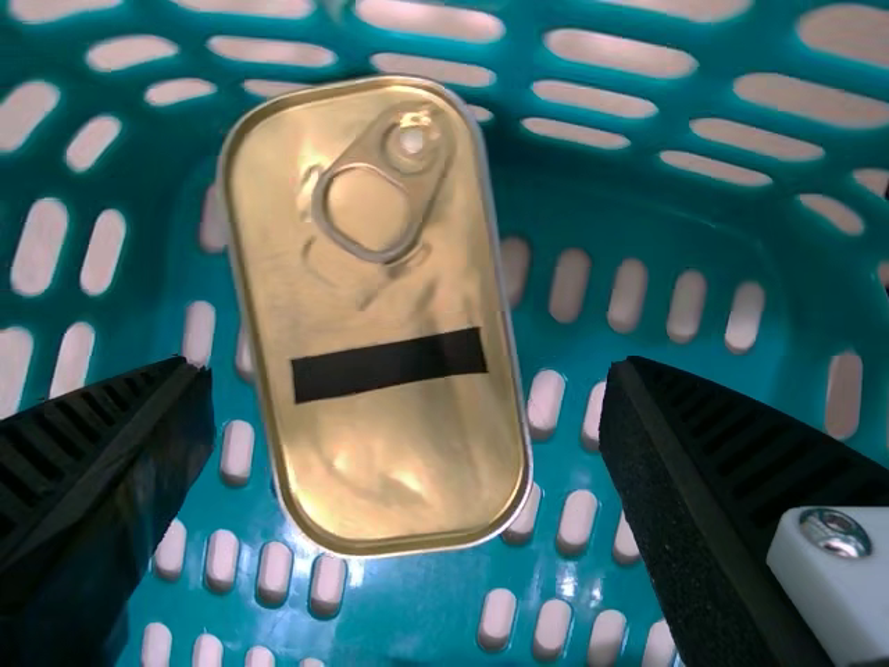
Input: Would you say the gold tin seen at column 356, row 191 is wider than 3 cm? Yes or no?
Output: yes
